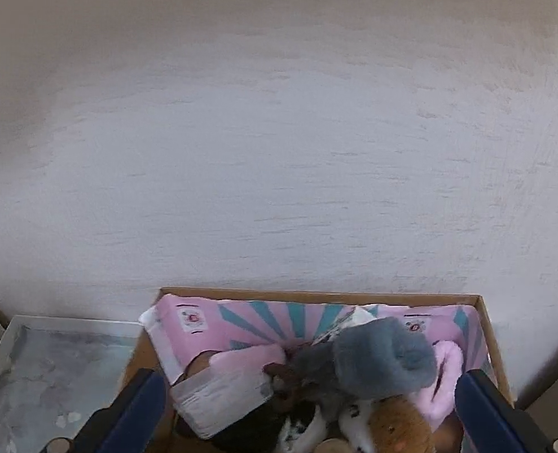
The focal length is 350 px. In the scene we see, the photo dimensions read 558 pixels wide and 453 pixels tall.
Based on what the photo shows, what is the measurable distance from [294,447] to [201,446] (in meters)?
0.10

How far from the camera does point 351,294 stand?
0.30 m

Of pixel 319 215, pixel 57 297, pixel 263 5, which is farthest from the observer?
pixel 57 297

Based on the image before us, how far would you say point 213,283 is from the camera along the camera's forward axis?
0.33m

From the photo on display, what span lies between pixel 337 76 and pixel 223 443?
30.6 cm

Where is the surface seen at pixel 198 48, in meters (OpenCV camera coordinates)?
(-0.054, -0.119, 0.206)

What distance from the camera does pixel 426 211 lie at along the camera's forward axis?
0.25 metres

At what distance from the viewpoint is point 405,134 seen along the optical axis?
21.7cm

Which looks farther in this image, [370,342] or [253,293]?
[253,293]

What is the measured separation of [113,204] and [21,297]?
0.28 meters

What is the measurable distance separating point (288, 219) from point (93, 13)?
0.739ft

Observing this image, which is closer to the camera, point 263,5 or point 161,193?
point 263,5

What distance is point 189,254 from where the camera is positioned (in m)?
0.31

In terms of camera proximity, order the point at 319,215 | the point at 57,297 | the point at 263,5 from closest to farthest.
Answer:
the point at 263,5 → the point at 319,215 → the point at 57,297

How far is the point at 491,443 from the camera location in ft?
0.20

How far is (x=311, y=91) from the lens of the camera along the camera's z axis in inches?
8.46

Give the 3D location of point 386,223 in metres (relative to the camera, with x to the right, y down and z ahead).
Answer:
(0.082, -0.004, 0.259)

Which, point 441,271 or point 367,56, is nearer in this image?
point 367,56

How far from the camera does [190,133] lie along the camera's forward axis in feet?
0.81

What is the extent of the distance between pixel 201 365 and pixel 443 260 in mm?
254

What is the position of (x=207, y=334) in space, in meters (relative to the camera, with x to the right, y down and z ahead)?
(-0.074, 0.109, 0.338)

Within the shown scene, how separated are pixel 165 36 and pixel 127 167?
11.4 cm

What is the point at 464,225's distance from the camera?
0.804 feet
